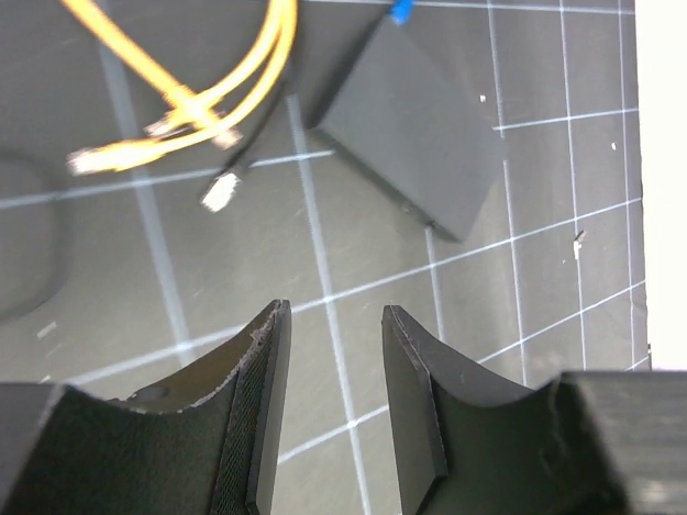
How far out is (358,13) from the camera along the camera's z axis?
32.4 centimetres

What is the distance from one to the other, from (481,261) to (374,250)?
0.122 meters

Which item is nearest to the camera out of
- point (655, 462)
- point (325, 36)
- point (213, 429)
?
point (655, 462)

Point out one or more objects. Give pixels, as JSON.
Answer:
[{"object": "blue plug", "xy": [401, 7]}]

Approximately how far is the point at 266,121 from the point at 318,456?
10.09 inches

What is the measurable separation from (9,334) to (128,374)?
0.067 m

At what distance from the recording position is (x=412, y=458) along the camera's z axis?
0.089m

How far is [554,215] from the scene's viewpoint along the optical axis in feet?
1.489

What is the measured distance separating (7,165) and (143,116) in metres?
0.076

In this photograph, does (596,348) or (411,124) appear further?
(596,348)

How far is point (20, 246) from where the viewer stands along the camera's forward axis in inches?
9.27

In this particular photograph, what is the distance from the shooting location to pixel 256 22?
28.7 centimetres

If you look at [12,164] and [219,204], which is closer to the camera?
[12,164]

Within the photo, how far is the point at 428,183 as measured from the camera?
0.336 m

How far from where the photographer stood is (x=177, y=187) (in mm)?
272

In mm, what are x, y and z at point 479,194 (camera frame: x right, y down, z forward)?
(115, -53, 363)

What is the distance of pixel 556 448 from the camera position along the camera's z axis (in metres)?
0.038

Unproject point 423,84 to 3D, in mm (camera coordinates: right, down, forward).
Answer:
(61, -132, 326)
